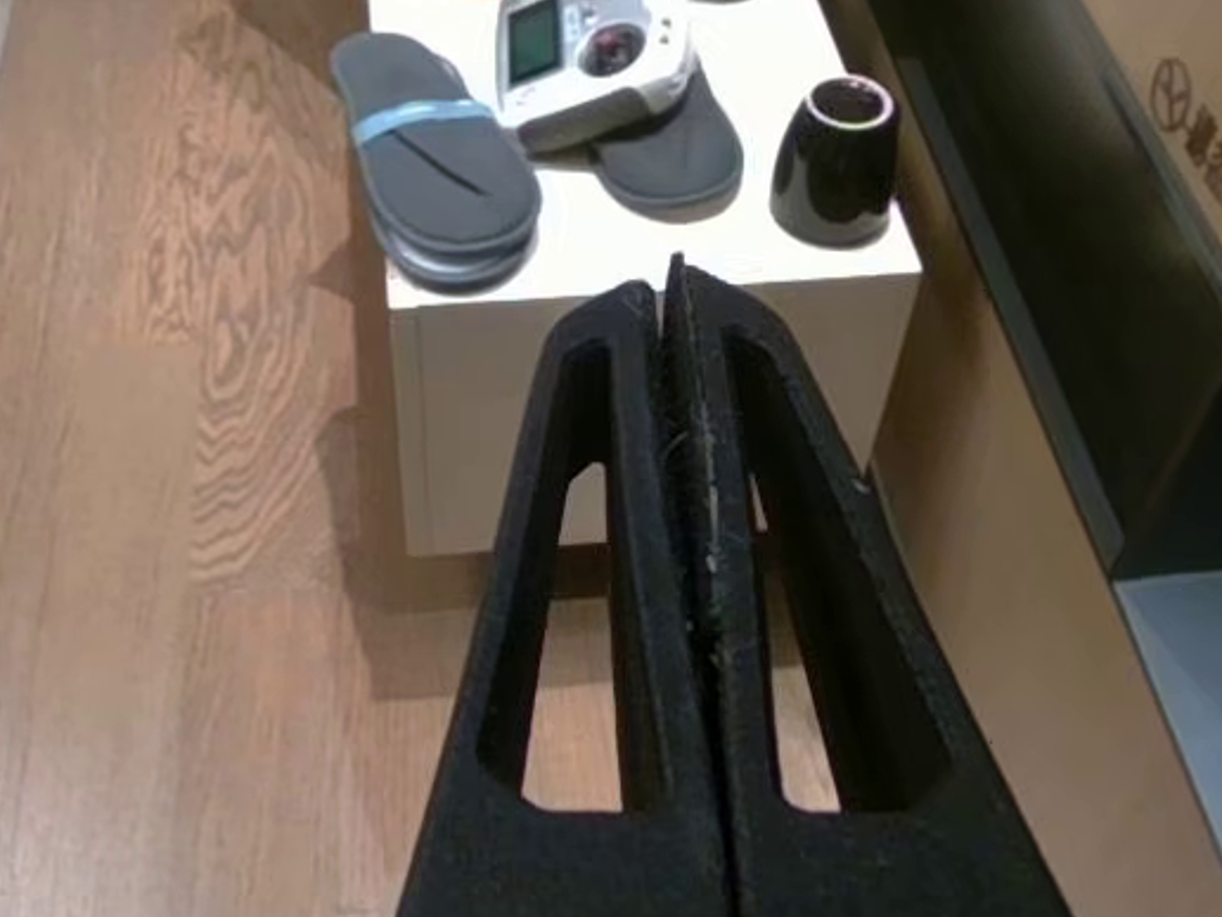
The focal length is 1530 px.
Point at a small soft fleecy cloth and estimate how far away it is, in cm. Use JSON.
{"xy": [446, 174], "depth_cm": 108.3}
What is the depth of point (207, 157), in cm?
174.5
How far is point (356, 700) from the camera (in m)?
1.285
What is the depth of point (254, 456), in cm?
145.6
